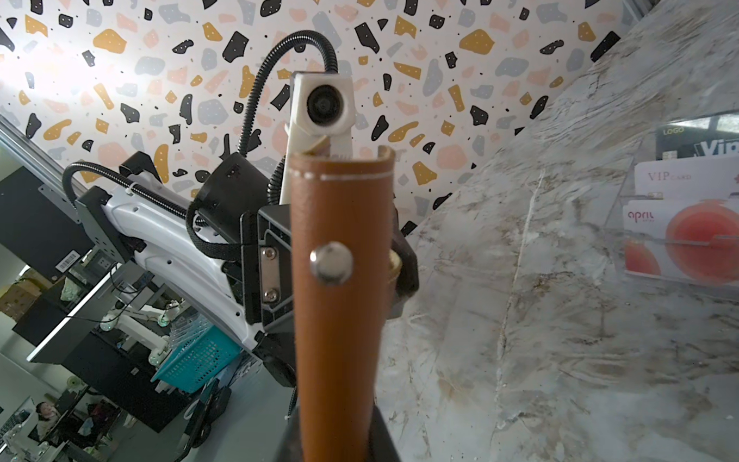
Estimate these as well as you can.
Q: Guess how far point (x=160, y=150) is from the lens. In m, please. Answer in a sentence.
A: Point (x=160, y=150) sits about 0.724 m away.
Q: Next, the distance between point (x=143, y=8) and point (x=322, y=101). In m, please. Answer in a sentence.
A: The distance is about 0.676 m.
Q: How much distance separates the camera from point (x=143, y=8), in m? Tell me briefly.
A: Roughly 0.642 m.
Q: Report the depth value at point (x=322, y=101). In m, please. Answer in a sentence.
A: Point (x=322, y=101) sits about 0.208 m away.
